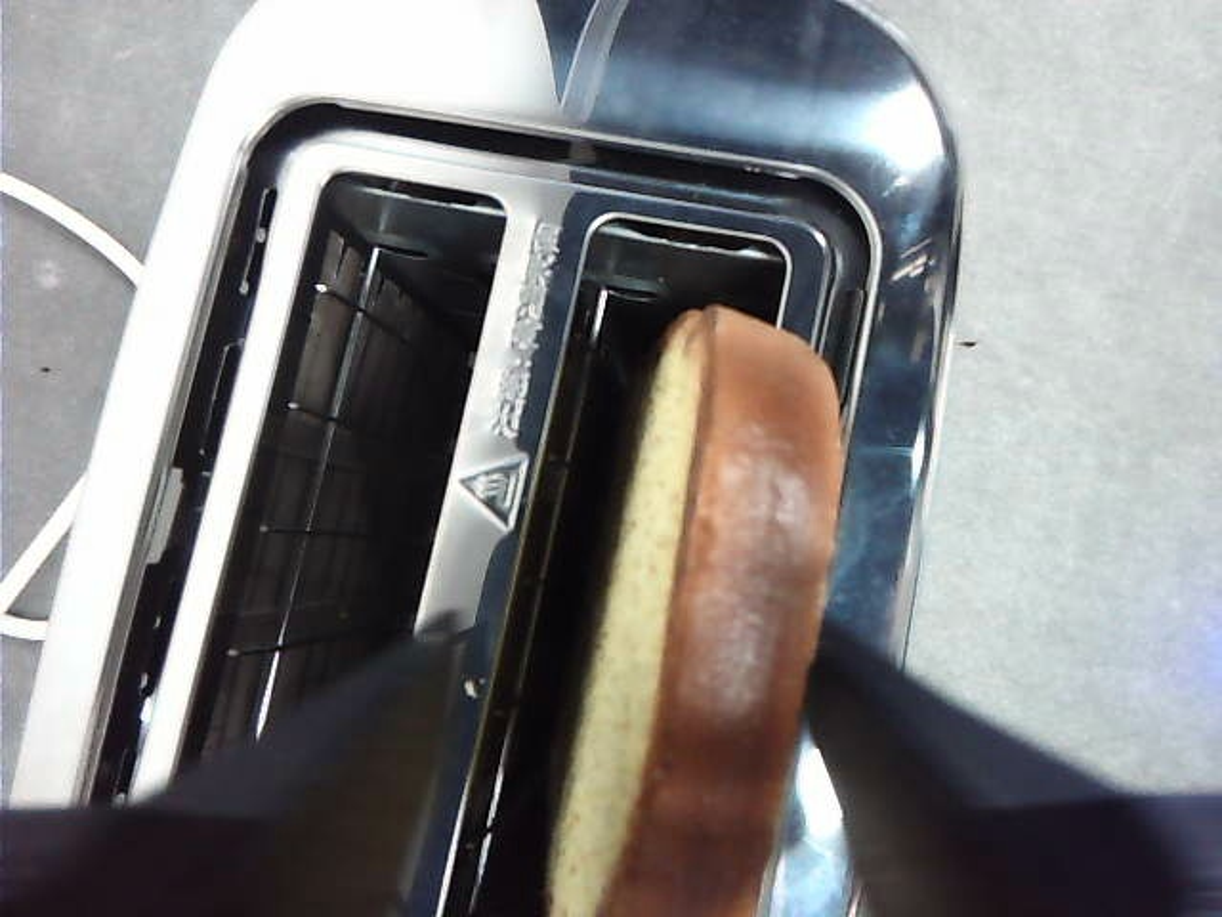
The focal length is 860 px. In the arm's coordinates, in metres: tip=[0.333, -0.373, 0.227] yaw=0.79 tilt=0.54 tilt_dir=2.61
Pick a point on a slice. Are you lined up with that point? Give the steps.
Slice: at (707, 635)
Spot straight below the gripper: (632, 668)
Gap right in the picture ~ 0.012 m
Gap up in the picture ~ 0.006 m
Picture right, in the arm's axes = (cos(yaw), sin(yaw)) = (cos(0.79), sin(0.79)) = (0.704, 0.710)
Picture up, in the arm's axes = (-sin(yaw), cos(yaw)) = (-0.710, 0.704)
Move = gap right * picture right + gap up * picture up = 0.012 * (0.704, 0.710) + 0.006 * (-0.710, 0.704) = (0.004, 0.013) m
Target = tip + move = (0.333, -0.373) + (0.004, 0.013) = (0.337, -0.360) m
Length of the move = sqrt(0.004**2 + 0.013**2) = 0.014 m
Lined up (within 0.02 m)? 0.014 < 0.02, so yes
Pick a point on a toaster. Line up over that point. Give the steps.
Toaster: at (443, 218)
Spot straight below the gripper: (632, 668)
Gap right in the picture ~ -0.043 m
Gap up in the picture ~ 0.087 m
Picture right, in the arm's axes = (cos(yaw), sin(yaw)) = (cos(0.79), sin(0.79)) = (0.704, 0.710)
Picture up, in the arm's axes = (-sin(yaw), cos(yaw)) = (-0.710, 0.704)
Move = gap right * picture right + gap up * picture up = -0.043 * (0.704, 0.710) + 0.087 * (-0.710, 0.704) = (-0.092, 0.031) m
Target = tip + move = (0.333, -0.373) + (-0.092, 0.031) = (0.241, -0.342) m
Length of the move = sqrt((-0.092)**2 + 0.031**2) = 0.097 m
Lined up already (within 0.02 m)? 0.097 >= 0.02, so no
